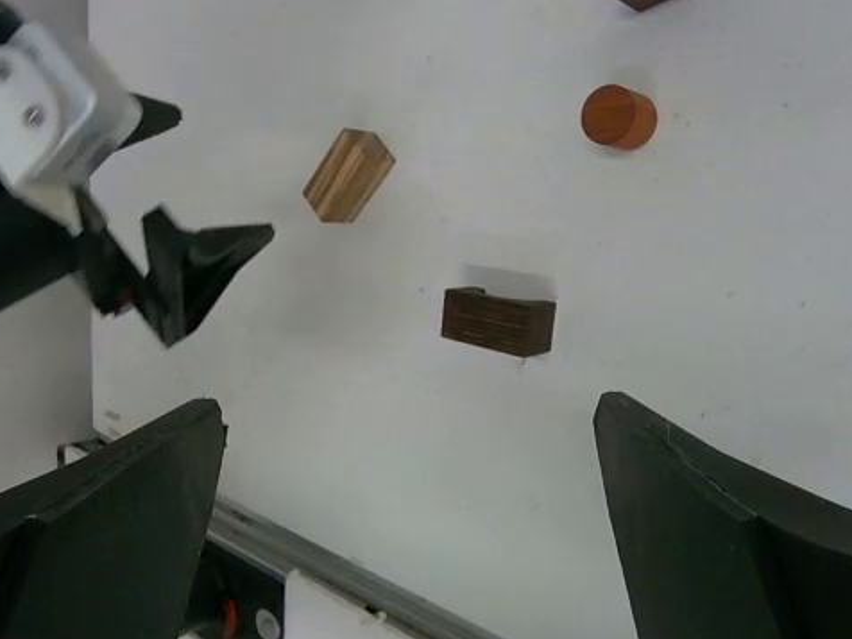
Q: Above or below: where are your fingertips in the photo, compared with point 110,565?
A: The fingertips appear above point 110,565 in the photo.
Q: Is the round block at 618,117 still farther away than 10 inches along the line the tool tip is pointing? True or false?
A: False
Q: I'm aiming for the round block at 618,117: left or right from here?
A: Confirmed: right.
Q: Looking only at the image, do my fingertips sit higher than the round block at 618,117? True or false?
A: False.
